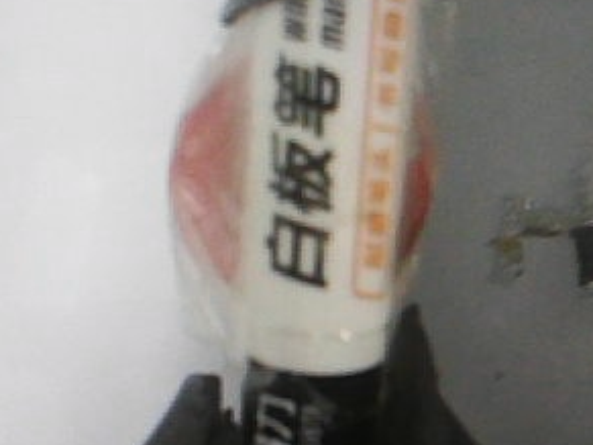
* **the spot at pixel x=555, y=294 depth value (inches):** 39.3
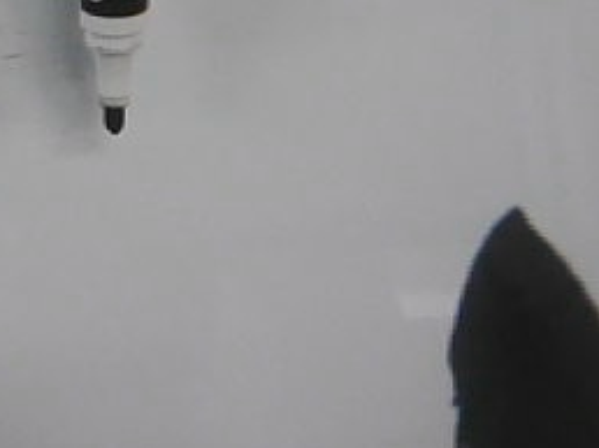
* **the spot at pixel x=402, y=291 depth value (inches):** 12.1
